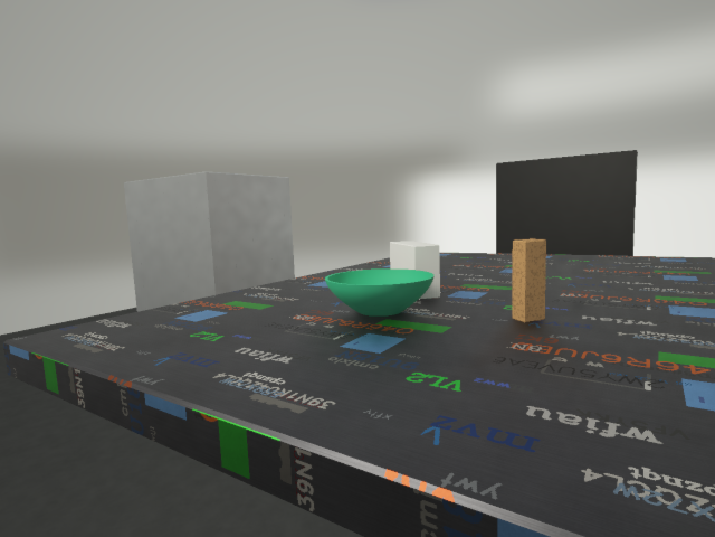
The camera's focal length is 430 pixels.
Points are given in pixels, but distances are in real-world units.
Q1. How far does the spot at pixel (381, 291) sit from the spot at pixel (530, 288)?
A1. approximately 113mm

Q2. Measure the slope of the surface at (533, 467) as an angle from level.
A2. approximately 0°

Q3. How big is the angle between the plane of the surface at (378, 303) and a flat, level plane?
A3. approximately 45°

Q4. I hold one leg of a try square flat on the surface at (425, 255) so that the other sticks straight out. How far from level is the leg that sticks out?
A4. approximately 0°

